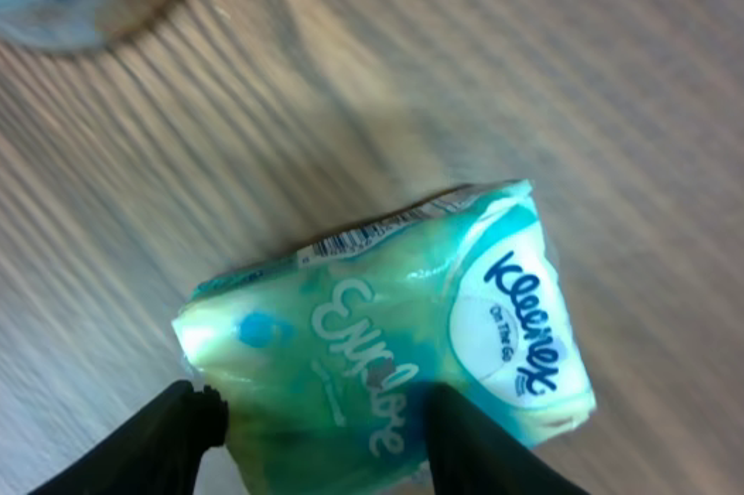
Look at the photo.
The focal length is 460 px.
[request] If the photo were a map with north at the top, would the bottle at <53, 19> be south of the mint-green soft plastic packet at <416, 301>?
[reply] no
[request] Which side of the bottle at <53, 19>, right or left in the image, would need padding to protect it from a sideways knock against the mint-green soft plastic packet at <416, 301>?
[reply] right
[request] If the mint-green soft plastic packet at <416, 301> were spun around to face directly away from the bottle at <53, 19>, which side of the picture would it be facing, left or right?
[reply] right
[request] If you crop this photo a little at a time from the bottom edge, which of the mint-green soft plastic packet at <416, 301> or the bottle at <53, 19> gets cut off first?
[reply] the mint-green soft plastic packet
